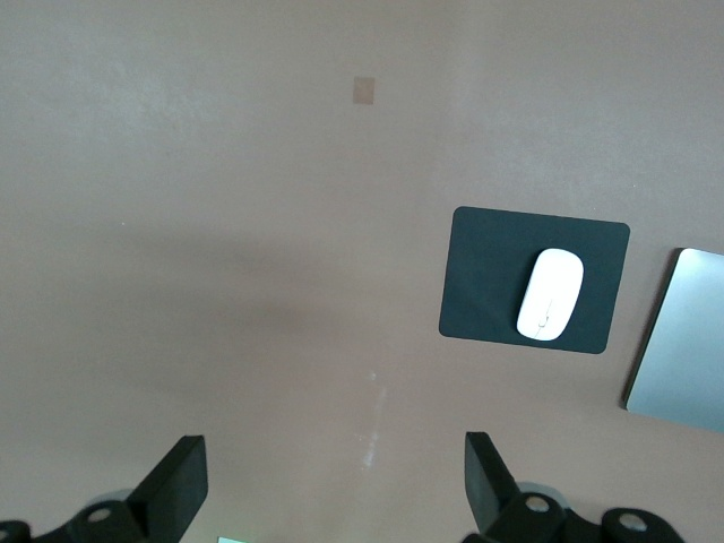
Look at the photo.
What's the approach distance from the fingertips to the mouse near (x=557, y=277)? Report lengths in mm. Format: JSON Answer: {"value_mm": 346}
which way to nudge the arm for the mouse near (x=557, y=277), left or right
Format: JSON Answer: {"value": "right"}
